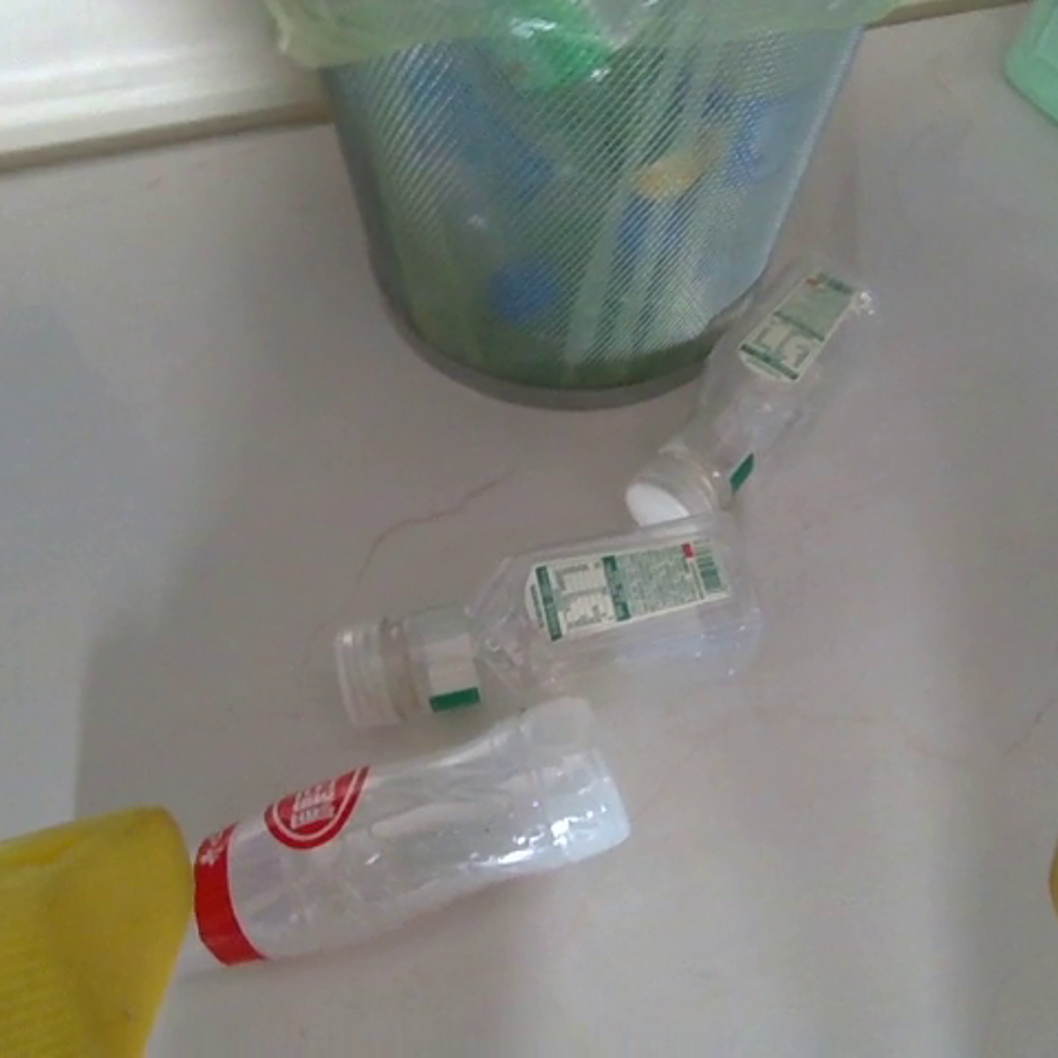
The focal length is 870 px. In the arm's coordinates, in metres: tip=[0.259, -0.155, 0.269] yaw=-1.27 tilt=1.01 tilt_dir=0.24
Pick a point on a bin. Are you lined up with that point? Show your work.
Bin: at (583, 199)
Going straight down, the gripper lands at: (551, 998)
Gap right in the picture ≈ 0.000 m
Gap up in the picture ≈ 0.265 m
Picture right, in the arm's axes = (cos(yaw), sin(yaw)) = (cos(-1.27), sin(-1.27)) = (0.296, -0.955)
Picture up, in the arm's axes = (-sin(yaw), cos(yaw)) = (0.955, 0.296)
Move = gap right × picture right + gap up × picture up = 0.000 × (0.296, -0.955) + 0.265 × (0.955, 0.296) = (0.253, 0.078) m
New position = tip + move = (0.259, -0.155) + (0.253, 0.078) = (0.512, -0.077) m
Distance to move = √(0.253² + 0.078²) = 0.265 m
Lined up (within 0.02 m)? 0.265 ≥ 0.02, so no
